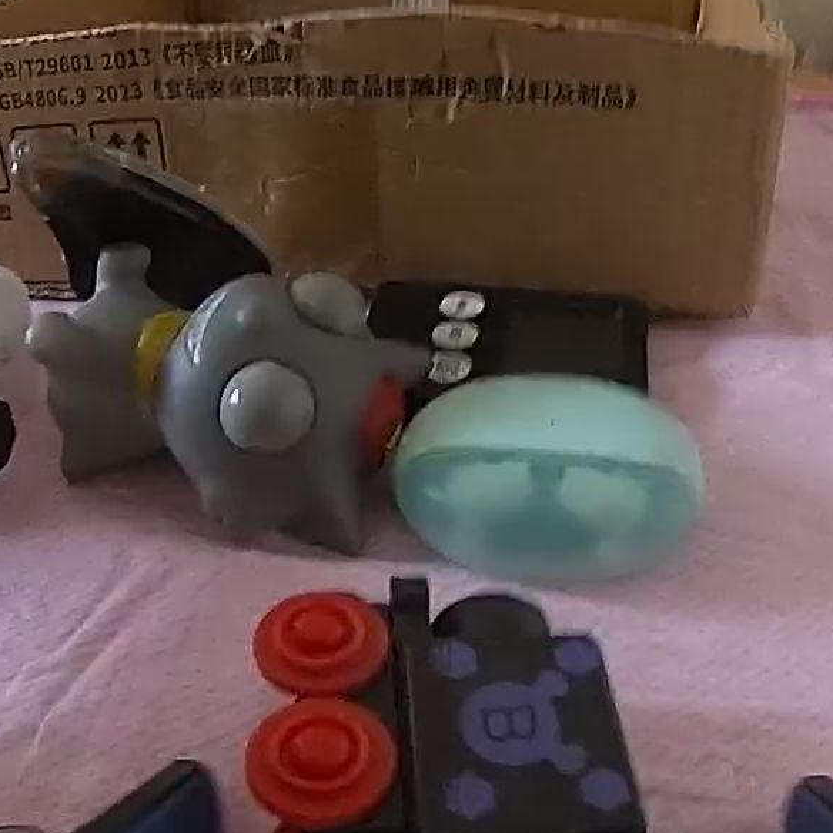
Operator: What does the mint round case measure across? Reply in plain English.
Robot: Just about 2.3 inches.
Operator: How distant is the black toy train located at (485, 776) from the mint round case located at (542, 477)? Reply in plain English.
Robot: Somewhere around 2.9 inches.
Operator: I want the one farther from the camera, the black toy train or the mint round case. Reply in plain English.
Robot: The more distant is the mint round case.
